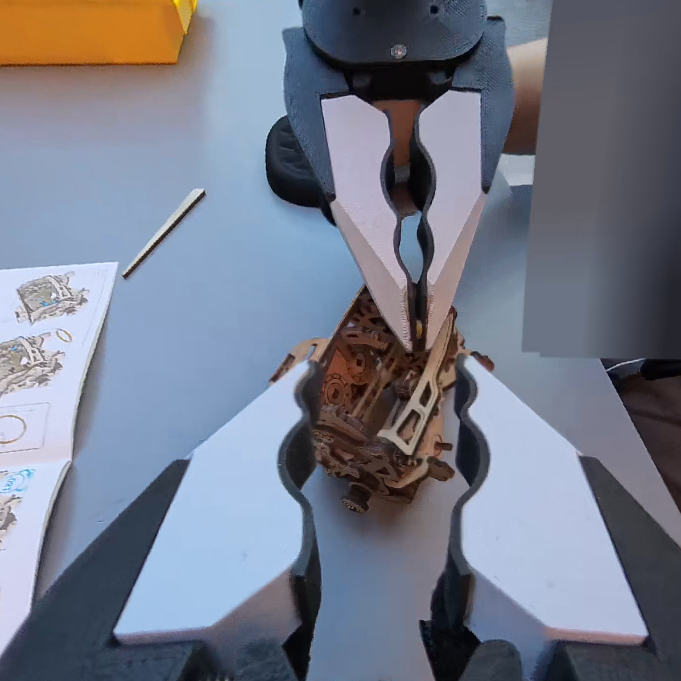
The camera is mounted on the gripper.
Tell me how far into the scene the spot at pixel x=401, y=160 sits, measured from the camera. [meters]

0.229 m

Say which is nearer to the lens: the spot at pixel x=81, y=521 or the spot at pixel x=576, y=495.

the spot at pixel x=576, y=495

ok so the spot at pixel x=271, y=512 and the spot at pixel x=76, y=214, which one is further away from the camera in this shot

the spot at pixel x=76, y=214

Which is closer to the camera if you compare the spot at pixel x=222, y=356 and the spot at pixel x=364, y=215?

the spot at pixel x=364, y=215

